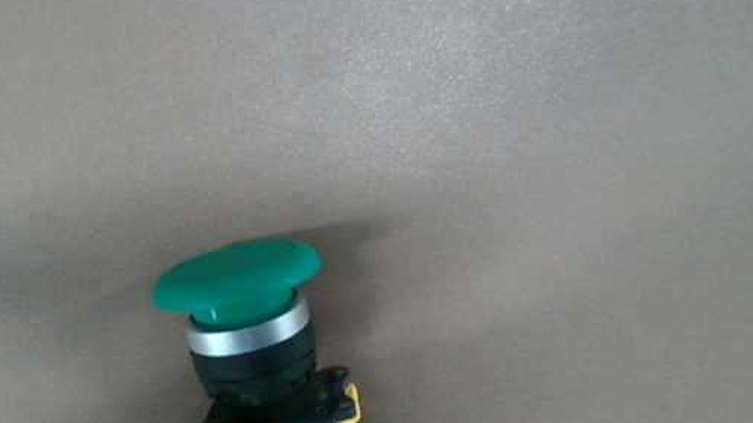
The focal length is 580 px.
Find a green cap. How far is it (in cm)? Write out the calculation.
Pixel: (240, 285)
Opposite edges: (156, 306), (319, 265)
Apparent size = √((319 - 156)² + (306 - 265)²) = 168 px
Real size ≈ 3.8 cm
Distance = focal length · real size / apparent size = 580 · 3.8 / 168 = 13.1 cm
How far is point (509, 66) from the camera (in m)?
0.14
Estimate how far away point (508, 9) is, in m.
0.14
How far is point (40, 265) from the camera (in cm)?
14.7
